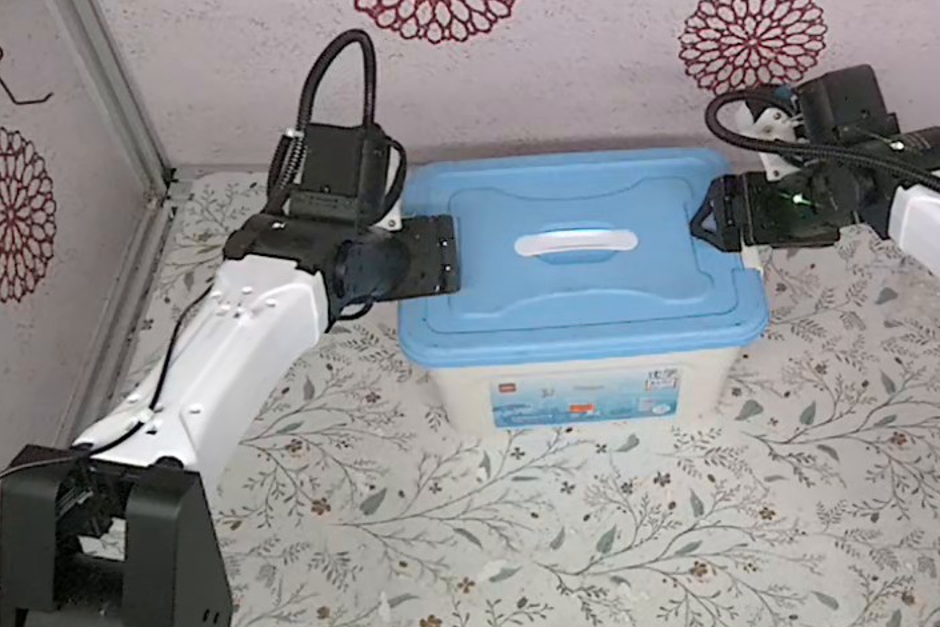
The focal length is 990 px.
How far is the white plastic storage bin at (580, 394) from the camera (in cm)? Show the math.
True span ≈ 27.1 cm
Endpoints: (439, 405), (721, 384)
Span in pixels = √((721 - 439)² + (405 - 384)²) = 283 px
Distance = focal length × true span / span in pixels = 990 × 27.1 / 283 = 94.8 cm
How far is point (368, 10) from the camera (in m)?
1.107
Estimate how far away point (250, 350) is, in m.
0.559
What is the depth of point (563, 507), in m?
0.956
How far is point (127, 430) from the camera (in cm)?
49.8
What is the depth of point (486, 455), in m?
0.990
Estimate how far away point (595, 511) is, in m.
0.953
